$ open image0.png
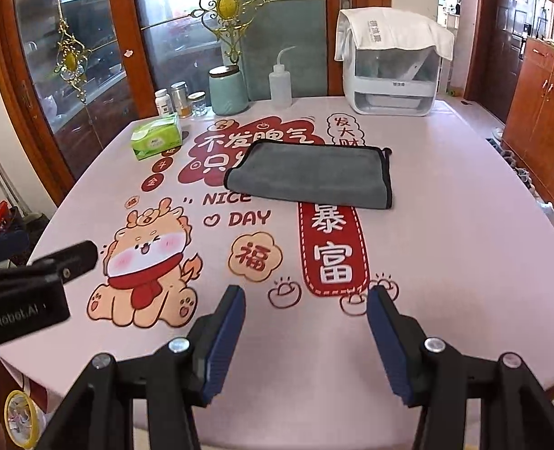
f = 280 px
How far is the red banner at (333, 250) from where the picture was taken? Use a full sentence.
Seen from the camera, the red banner at (333, 250) lies at a depth of 15.8 in.
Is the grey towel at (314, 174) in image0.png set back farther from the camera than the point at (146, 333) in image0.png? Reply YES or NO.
YES
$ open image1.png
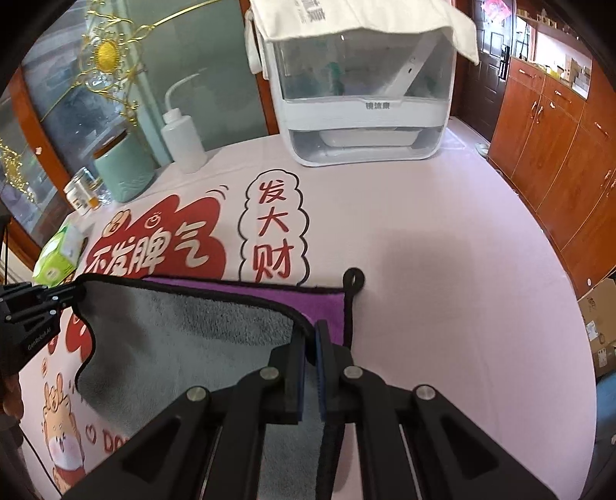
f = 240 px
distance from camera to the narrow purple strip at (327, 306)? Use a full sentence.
From the viewpoint of this photo, the narrow purple strip at (327, 306) is 8.2 in away.
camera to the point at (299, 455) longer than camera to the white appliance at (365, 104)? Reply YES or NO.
NO
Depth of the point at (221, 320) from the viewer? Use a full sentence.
The estimated depth of the point at (221, 320) from the camera is 5.9 in.
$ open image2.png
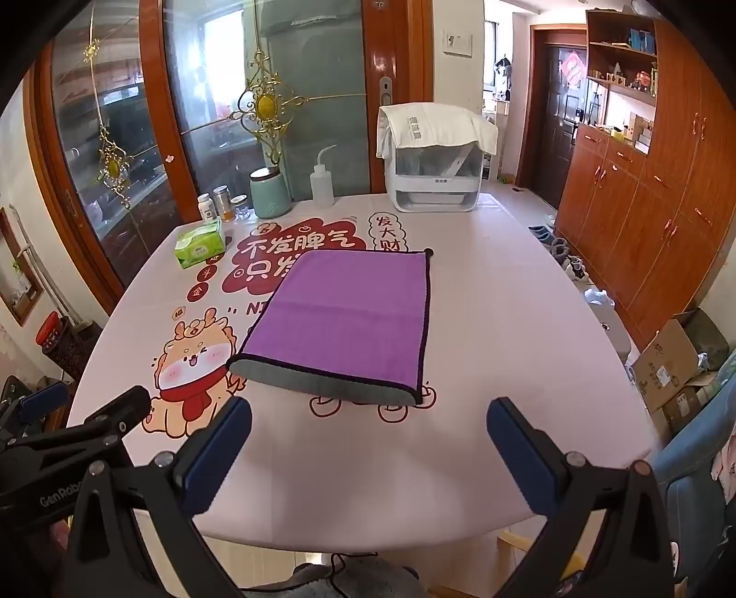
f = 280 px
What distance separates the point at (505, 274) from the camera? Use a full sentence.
From the lens, the point at (505, 274) is about 21.6 in away.
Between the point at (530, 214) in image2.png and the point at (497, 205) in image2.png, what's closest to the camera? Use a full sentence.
From the camera's viewpoint, the closer of the point at (530, 214) in image2.png and the point at (497, 205) in image2.png is the point at (497, 205) in image2.png.
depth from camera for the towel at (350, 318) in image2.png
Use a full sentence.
By my estimate, the towel at (350, 318) in image2.png is 18.8 in from the camera.
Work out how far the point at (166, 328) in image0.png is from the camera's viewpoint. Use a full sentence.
In camera coordinates, the point at (166, 328) in image0.png has a depth of 13.5 in.
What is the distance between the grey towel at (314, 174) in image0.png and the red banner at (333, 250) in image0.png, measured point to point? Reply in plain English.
Straight-line distance, the grey towel at (314, 174) in image0.png to the red banner at (333, 250) in image0.png: 6.7 in.
